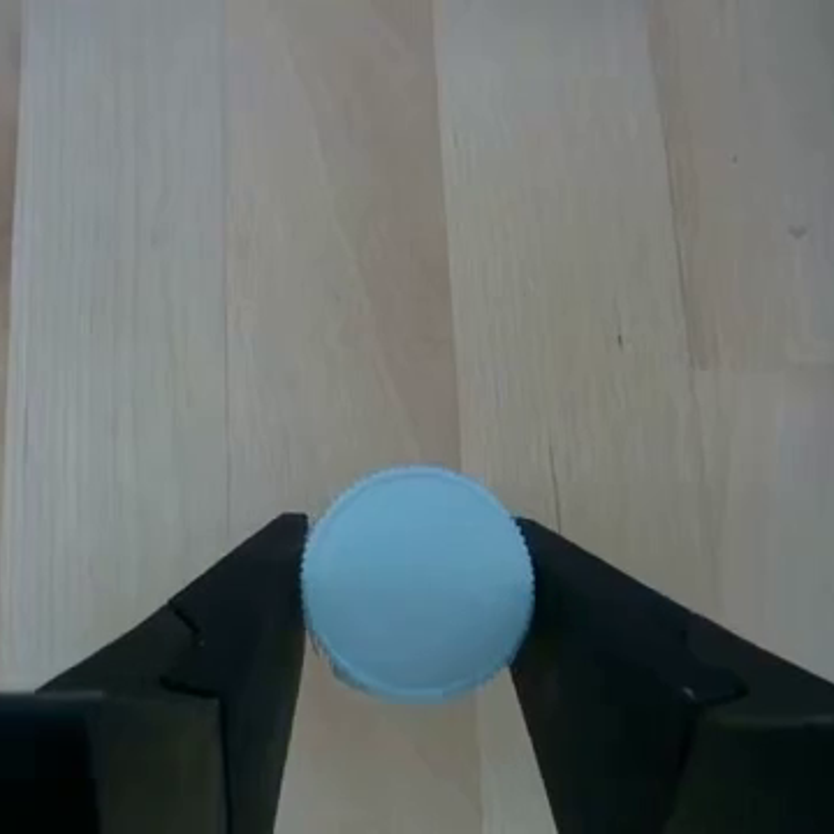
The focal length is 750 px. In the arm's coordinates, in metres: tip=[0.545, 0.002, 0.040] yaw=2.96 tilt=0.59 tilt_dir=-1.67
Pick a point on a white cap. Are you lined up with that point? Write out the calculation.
White cap: pixel (415, 578)
Going straight down, the gripper lands at: (407, 555)
Error right in the picture: about 0.001 m
Error up in the picture: about -0.004 m
Picture right, in the arm's axes = (cos(yaw), sin(yaw)) = (cos(2.96), sin(2.96)) = (-0.984, 0.181)
Picture up, in the arm's axes = (-sin(yaw), cos(yaw)) = (-0.181, -0.984)
Move = error right * picture right + error up * picture up = 0.001 * (-0.984, 0.181) + (-0.004) * (-0.181, -0.984) = (0.000, 0.004) m
New position = tip + move = (0.545, 0.002) + (0.000, 0.004) = (0.545, 0.006) m
Length of the move = sqrt(0.000^2 + 0.004^2) = 0.004 m
Lined up (within 0.02 m)? 0.004 < 0.02, so yes
